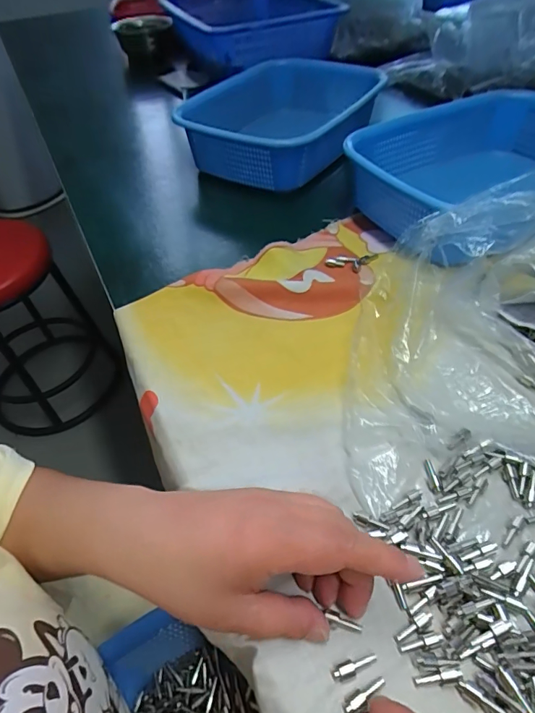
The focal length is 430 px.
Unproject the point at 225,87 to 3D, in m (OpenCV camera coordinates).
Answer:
(-0.057, -0.366, 0.583)

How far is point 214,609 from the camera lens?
0.202 m

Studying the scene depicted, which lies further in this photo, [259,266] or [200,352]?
[259,266]

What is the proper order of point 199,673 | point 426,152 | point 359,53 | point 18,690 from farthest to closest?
point 359,53, point 426,152, point 199,673, point 18,690

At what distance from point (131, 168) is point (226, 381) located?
442mm

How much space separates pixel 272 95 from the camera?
24.68 inches

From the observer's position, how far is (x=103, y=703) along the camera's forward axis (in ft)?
0.759

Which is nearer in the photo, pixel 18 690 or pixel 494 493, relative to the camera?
pixel 18 690

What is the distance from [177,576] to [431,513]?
0.155m

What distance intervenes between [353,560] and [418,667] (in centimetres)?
7.4

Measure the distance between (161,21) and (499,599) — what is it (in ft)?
3.850

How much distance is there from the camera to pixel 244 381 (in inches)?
13.60

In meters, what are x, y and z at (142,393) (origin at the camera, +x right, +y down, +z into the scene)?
(-0.103, 0.031, 0.352)

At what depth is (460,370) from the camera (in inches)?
12.88

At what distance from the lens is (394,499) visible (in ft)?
0.885

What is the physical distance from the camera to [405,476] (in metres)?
0.277

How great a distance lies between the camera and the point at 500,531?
253 mm

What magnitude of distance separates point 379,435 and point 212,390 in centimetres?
13.2

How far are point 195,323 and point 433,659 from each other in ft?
0.965

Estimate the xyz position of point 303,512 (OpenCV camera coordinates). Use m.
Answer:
(0.018, 0.077, 0.212)

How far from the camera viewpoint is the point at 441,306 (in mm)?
352

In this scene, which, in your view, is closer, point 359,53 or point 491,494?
point 491,494

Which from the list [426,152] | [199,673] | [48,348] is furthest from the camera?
[48,348]
